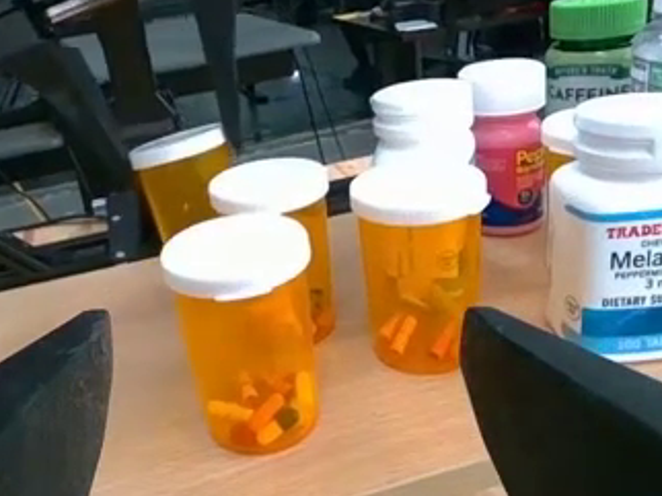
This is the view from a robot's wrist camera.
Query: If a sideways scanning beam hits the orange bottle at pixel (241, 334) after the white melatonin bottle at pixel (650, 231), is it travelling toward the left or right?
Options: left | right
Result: left
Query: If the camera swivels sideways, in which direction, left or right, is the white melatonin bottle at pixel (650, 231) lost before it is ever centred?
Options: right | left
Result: left
